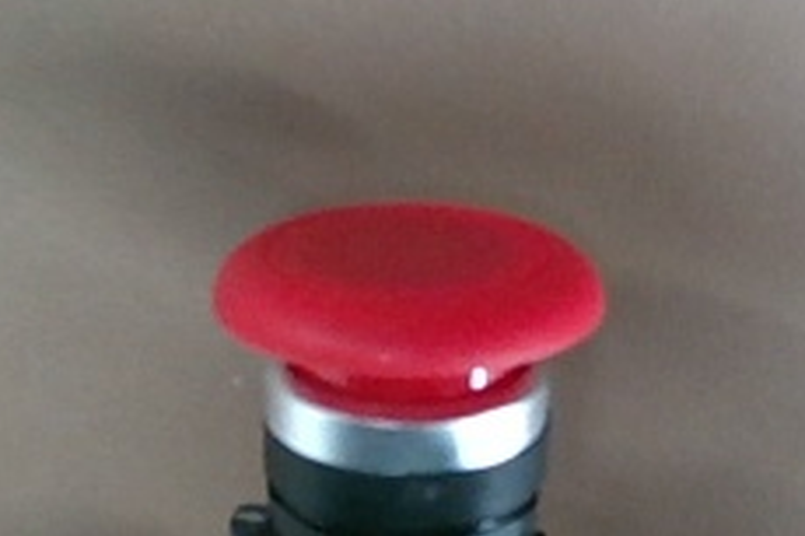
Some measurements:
The physical width of the red button comes out to 3.7 cm.
